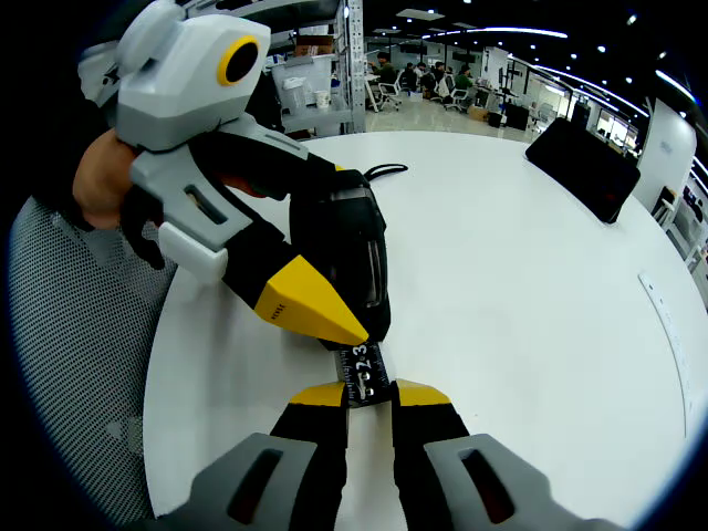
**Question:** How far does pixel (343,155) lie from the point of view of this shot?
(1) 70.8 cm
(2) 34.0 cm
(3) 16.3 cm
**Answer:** 2

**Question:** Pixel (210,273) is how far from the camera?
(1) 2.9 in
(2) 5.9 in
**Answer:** 1

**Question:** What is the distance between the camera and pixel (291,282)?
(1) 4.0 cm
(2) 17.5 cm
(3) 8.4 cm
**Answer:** 3

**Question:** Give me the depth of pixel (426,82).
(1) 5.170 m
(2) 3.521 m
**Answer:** 2

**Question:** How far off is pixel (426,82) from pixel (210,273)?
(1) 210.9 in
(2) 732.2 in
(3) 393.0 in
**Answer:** 1

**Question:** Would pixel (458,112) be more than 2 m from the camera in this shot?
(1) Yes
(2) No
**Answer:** 1

